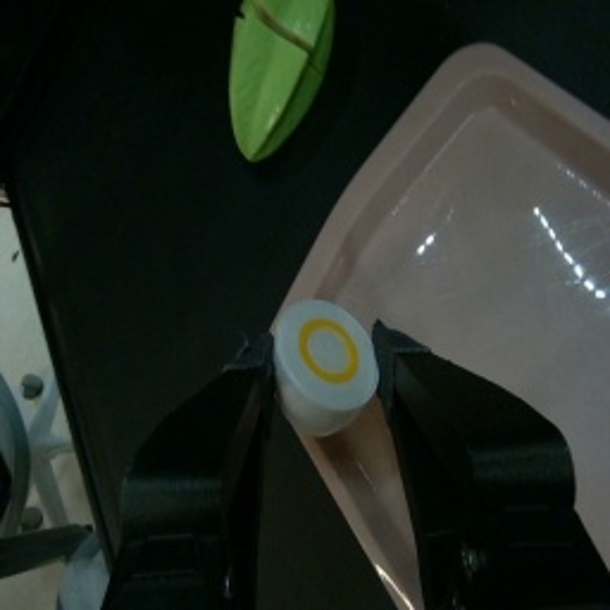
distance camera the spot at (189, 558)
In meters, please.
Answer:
0.068 metres
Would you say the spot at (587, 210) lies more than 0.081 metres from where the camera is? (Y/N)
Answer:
Y
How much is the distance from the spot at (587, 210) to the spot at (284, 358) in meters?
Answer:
0.123 metres
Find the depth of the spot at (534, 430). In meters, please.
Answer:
0.075 metres
